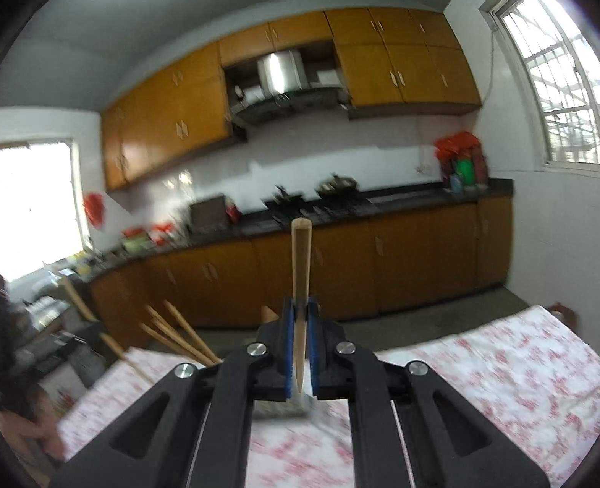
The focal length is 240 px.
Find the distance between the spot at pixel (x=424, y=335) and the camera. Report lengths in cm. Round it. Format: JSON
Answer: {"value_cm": 123}
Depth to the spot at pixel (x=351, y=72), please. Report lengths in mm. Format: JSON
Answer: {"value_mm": 1325}
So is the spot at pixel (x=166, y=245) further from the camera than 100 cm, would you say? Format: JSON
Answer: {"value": true}
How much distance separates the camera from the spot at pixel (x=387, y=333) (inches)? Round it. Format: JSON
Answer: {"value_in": 54}
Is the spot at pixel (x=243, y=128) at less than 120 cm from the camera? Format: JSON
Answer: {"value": false}
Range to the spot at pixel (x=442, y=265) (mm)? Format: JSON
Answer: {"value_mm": 1385}
